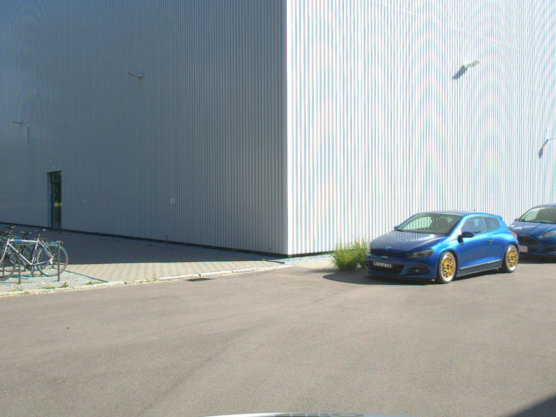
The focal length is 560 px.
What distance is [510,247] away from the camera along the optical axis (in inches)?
497

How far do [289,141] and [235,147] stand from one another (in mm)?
2460

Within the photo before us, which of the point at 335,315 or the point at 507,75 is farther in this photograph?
the point at 507,75

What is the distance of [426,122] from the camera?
1839 centimetres

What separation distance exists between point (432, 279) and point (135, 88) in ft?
49.5

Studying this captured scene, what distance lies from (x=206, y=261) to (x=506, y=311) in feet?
27.6

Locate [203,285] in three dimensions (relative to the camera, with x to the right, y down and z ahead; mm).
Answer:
(-1456, 1426, 10999)

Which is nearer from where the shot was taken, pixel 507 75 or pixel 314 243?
pixel 314 243

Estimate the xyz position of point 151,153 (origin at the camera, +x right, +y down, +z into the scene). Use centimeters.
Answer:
(-470, -193, 2090)

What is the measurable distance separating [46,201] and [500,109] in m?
23.4

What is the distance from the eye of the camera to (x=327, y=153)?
15609 millimetres

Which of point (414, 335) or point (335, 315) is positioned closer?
point (414, 335)

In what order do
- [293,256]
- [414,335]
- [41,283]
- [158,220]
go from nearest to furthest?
[414,335]
[41,283]
[293,256]
[158,220]

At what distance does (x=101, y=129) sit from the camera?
24503mm

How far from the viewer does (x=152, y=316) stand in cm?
769

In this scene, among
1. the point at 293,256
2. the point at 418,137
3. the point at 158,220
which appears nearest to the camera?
the point at 293,256

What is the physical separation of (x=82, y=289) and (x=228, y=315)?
418cm

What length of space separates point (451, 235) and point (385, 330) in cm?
493

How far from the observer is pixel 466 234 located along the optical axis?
37.5 ft

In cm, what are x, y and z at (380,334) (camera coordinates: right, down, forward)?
(122, 143, 666)

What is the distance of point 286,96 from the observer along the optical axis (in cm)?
1474

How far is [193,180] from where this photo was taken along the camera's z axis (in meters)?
18.5

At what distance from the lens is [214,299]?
928 centimetres
